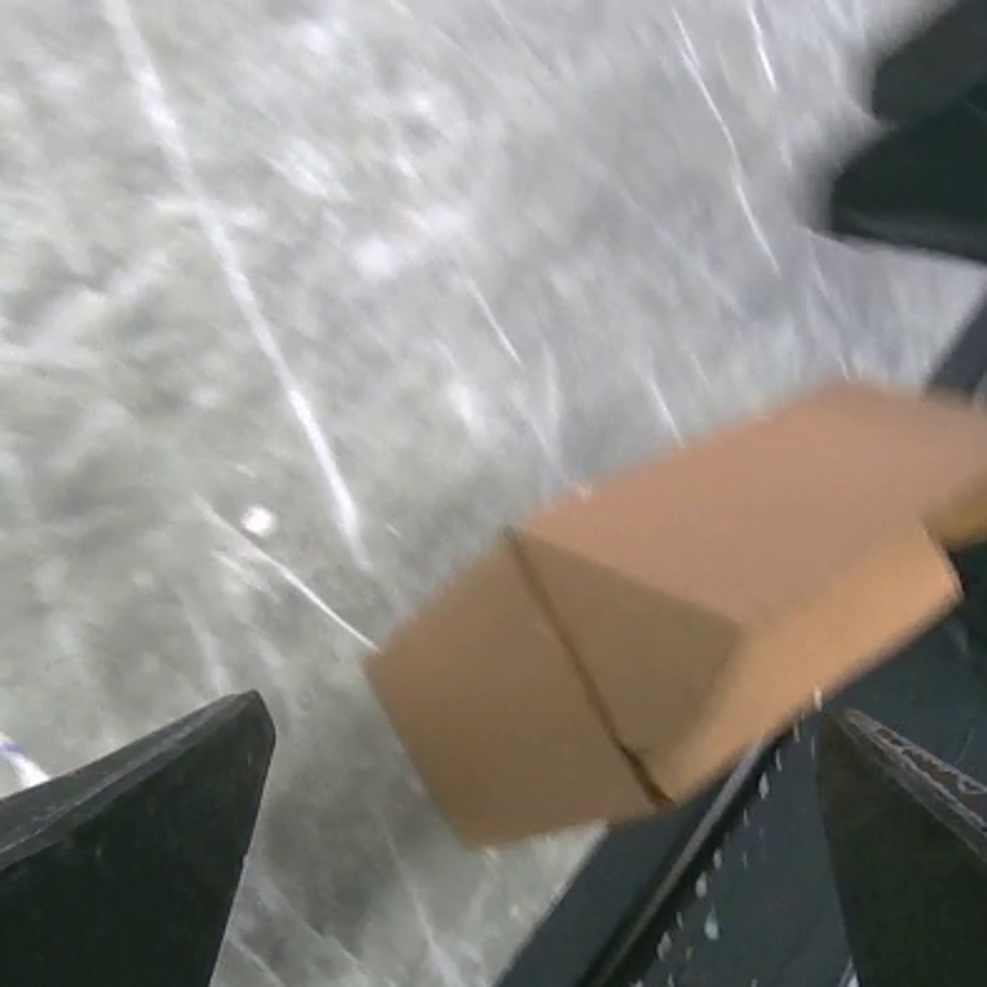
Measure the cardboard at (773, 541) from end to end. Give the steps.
True size ≈ 16.4 cm
Edges: (429, 785), (969, 403)
Apparent size = √((969 − 429)² + (785 − 403)²) = 661 px
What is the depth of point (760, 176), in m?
0.415
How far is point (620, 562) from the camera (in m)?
0.172
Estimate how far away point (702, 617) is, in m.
0.158
